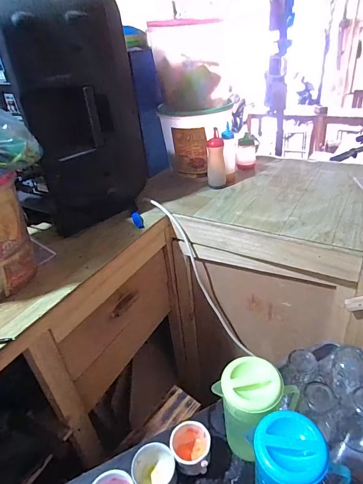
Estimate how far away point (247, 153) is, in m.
1.16
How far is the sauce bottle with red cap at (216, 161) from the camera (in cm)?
105.7
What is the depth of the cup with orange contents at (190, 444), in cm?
65.5
